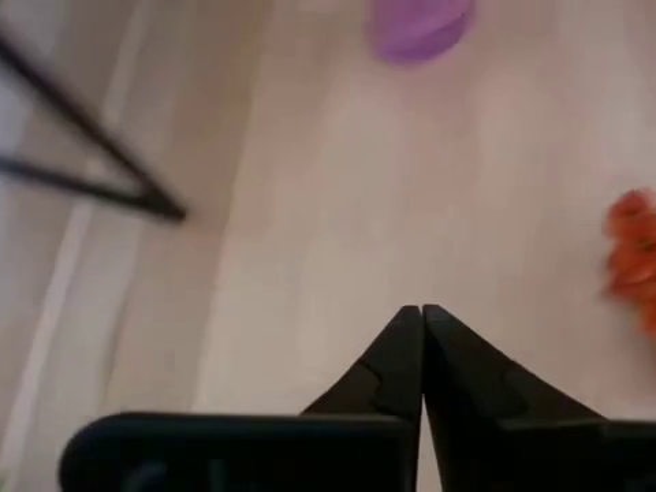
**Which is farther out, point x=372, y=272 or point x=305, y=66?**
point x=305, y=66

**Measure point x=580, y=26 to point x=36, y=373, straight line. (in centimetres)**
37.6

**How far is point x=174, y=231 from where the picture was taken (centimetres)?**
25.9

